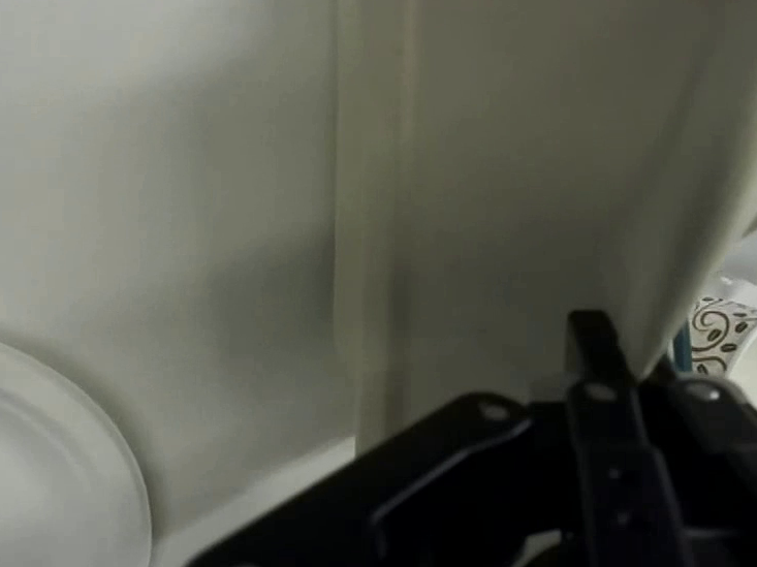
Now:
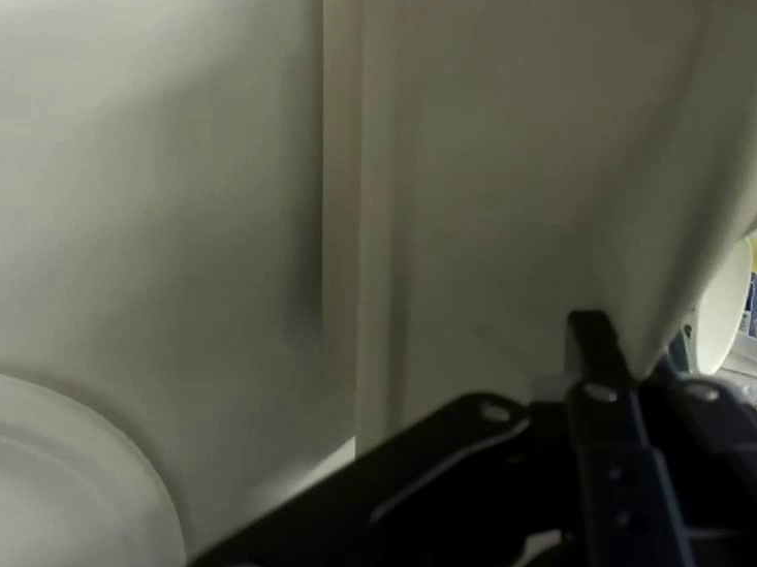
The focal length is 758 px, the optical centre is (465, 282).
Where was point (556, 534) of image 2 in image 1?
on the gripper
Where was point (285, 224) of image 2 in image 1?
[295, 235]
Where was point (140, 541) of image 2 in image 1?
[110, 507]
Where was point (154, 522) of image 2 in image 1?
[124, 491]
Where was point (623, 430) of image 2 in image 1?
on the gripper
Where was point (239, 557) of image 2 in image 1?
on the gripper
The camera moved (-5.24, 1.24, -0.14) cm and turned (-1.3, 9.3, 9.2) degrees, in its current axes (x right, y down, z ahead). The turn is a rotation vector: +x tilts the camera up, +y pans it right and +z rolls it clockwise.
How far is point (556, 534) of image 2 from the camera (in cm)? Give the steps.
In image 1: it moves with the camera, so can't triangulate
Depth ≈ 12.6 cm
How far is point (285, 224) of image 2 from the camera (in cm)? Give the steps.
In image 1: (295, 235)
Lens distortion: small
Without the rotation = (295, 235) rotated by (1.3, -9.3, -9.2) degrees = (153, 254)
Disparity in x = 153 - 285 = -132 px
Pixels from centre = 153 - 465 = -312 px
Depth = (focal length · move right - pixels from centre · move ahead) / disparity = (758 · (-5.24) - (-312) · (-0.14)) / (-132) = (-3971.92 - 43.68) / (-132) = -4015.6 / (-132) = 30.4 cm
